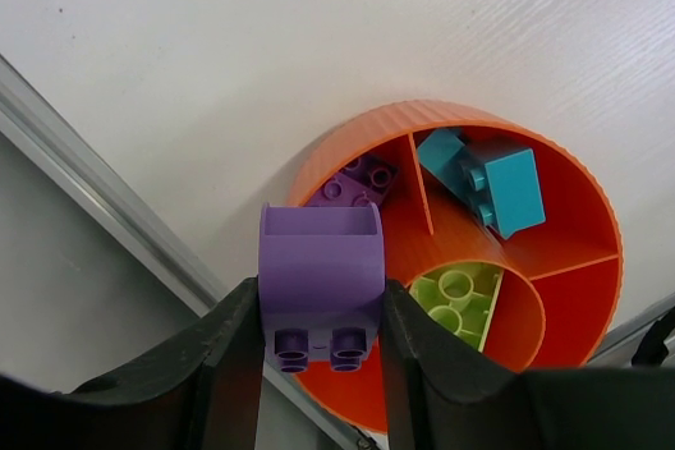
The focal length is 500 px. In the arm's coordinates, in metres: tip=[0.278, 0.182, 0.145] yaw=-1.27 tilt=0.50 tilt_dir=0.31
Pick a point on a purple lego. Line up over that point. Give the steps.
Purple lego: pixel (320, 253)
Where the gripper would land: (323, 291)
Offset right in the image ≈ 0.001 m
Offset up in the image ≈ 0.019 m
Image right, in the arm's axes = (cos(yaw), sin(yaw)) = (cos(-1.27), sin(-1.27)) = (0.296, -0.955)
Image up, in the arm's axes = (-sin(yaw), cos(yaw)) = (0.955, 0.296)
Move = offset right × image right + offset up × image up = 0.001 × (0.296, -0.955) + 0.019 × (0.955, 0.296) = (0.018, 0.005) m
Goal = tip + move = (0.278, 0.182) + (0.018, 0.005) = (0.296, 0.187) m
Distance to move = √(0.018² + 0.005²) = 0.019 m
Already lined up (within 0.02 m)? 0.019 < 0.02, so yes
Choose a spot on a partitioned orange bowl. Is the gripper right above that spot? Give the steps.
Partitioned orange bowl: pixel (561, 263)
Where the gripper would land: (323, 291)
Offset right in the image ≈ 0.095 m
Offset up in the image ≈ -0.015 m (as if seen from straight overhead; perspective puts the point's pixel above the landing spot)
Image right, in the arm's axes = (cos(yaw), sin(yaw)) = (cos(-1.27), sin(-1.27)) = (0.296, -0.955)
Image up, in the arm's axes = (-sin(yaw), cos(yaw)) = (0.955, 0.296)
Move = offset right × image right + offset up × image up = 0.095 × (0.296, -0.955) + (-0.015) × (0.955, 0.296) = (0.014, -0.095) m
Goal = tip + move = (0.278, 0.182) + (0.014, -0.095) = (0.292, 0.087) m
Distance to move = √(0.014² + (-0.095)²) = 0.096 m
Lined up (within 0.02 m)? 0.096 ≥ 0.02, so no
